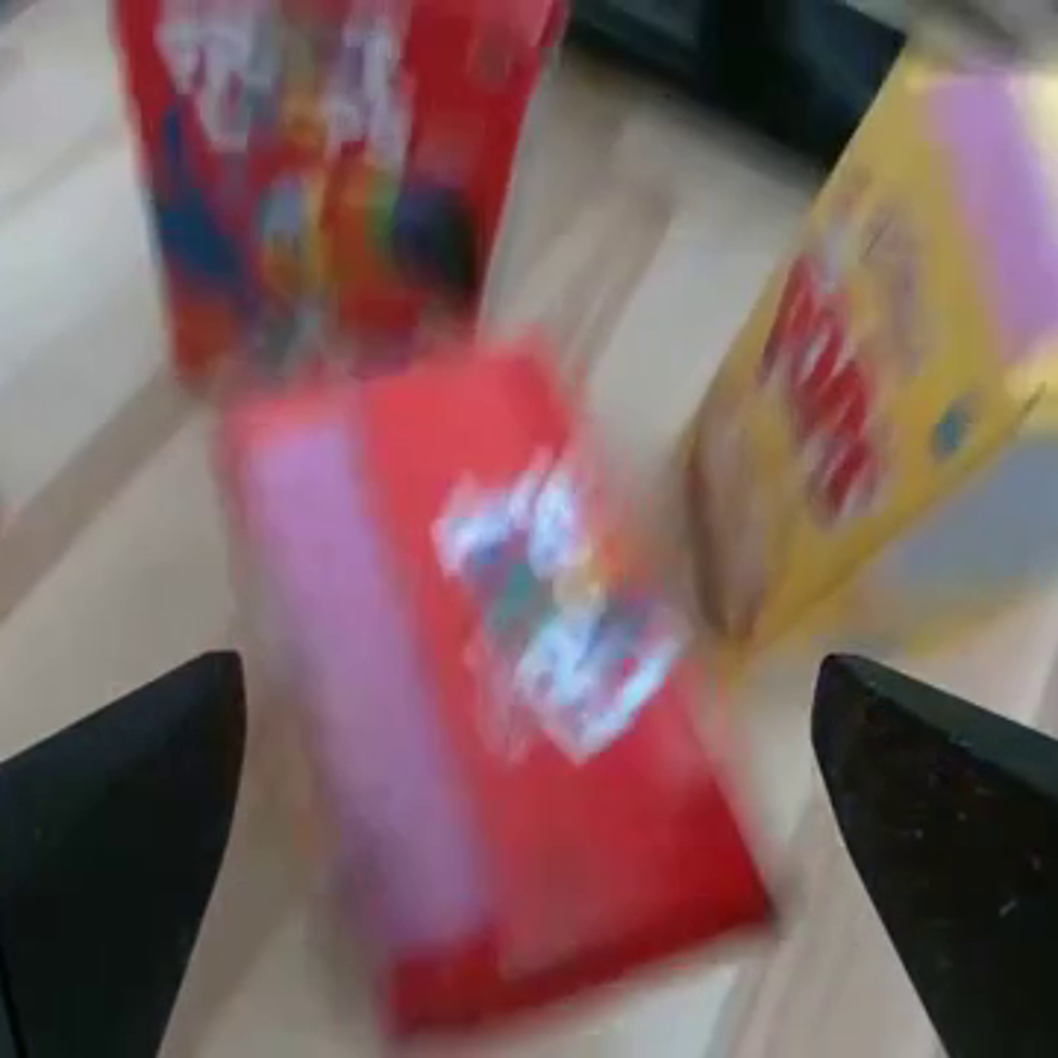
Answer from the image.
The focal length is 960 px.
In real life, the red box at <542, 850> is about 6.7 centimeters long.
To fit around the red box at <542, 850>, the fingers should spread 3.9 centimeters.
